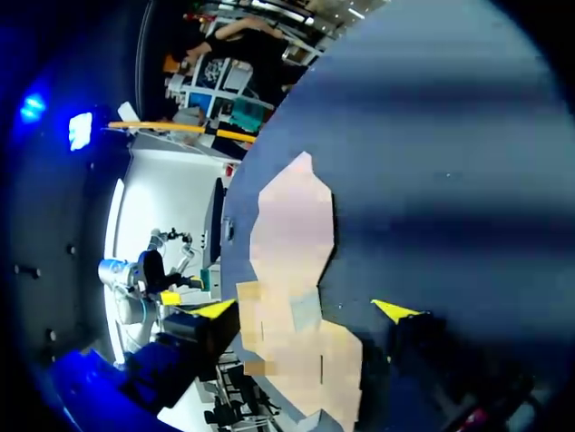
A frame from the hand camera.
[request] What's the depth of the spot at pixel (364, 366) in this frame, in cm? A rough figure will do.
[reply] Approximately 12 cm.
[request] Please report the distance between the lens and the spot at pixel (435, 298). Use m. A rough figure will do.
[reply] Approximately 0.09 m.
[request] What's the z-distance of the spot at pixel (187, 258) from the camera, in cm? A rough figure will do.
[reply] Approximately 199 cm.
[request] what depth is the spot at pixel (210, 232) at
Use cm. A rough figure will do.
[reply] Approximately 138 cm.
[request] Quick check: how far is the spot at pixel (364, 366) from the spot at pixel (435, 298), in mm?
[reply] Approximately 96 mm.
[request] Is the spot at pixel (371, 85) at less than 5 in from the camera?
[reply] No.
